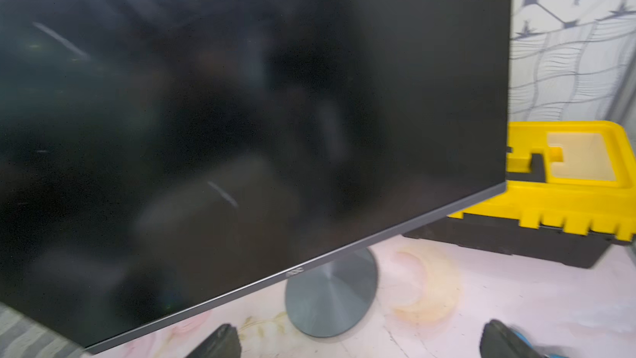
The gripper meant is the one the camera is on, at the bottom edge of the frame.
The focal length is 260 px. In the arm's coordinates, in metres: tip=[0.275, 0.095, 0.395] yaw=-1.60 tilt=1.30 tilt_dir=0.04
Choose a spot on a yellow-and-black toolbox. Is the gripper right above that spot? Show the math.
Yellow-and-black toolbox: pixel (569, 188)
Going straight down, the gripper lands: below the picture
Error right in the picture ≈ 0.237 m
Error up in the picture ≈ 0.218 m
Picture right, in the arm's axes = (cos(yaw), sin(yaw)) = (cos(-1.60), sin(-1.60)) = (-0.029, -1.000)
Picture up, in the arm's axes = (-sin(yaw), cos(yaw)) = (1.000, -0.029)
Move = error right * picture right + error up * picture up = 0.237 * (-0.029, -1.000) + 0.218 * (1.000, -0.029) = (0.211, -0.243) m
Goal = tip + move = (0.275, 0.095) + (0.211, -0.243) = (0.486, -0.148) m
Length of the move = sqrt(0.211^2 + (-0.243)^2) = 0.322 m
Lined up (within 0.02 m)? 0.322 >= 0.02, so no
